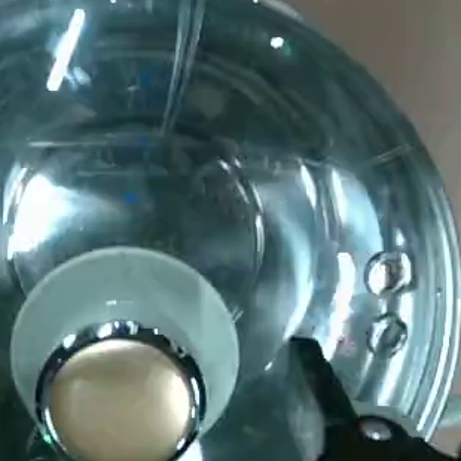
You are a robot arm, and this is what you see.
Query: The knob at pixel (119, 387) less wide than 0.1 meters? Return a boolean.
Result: True
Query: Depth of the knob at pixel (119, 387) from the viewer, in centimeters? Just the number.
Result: 13.2
